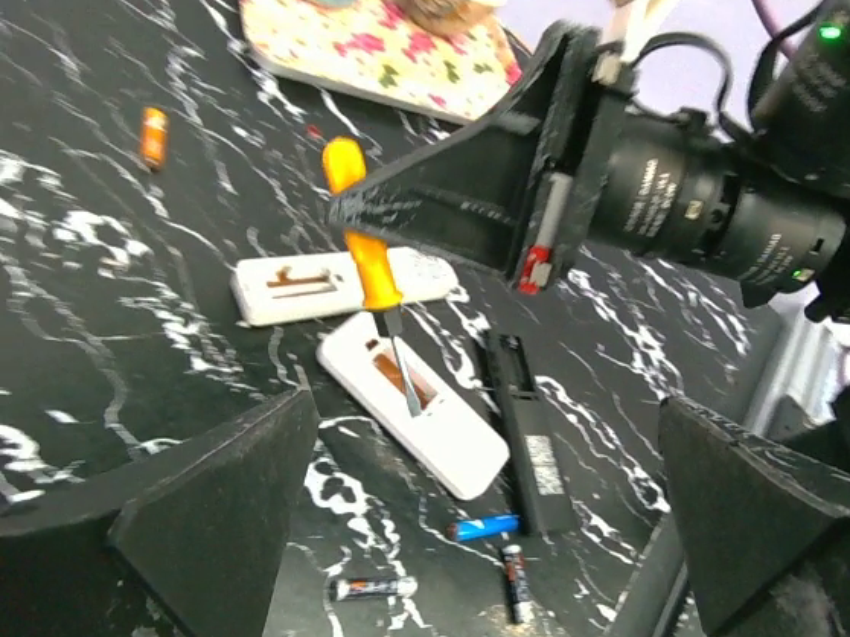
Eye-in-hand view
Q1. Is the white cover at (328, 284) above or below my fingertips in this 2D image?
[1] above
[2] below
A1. 1

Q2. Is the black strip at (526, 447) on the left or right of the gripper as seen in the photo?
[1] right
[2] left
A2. 1

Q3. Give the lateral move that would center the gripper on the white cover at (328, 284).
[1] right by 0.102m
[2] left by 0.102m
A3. 2

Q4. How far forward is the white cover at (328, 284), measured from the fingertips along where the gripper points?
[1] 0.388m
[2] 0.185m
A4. 2

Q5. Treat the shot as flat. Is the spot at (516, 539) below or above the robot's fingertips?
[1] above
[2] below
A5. 2

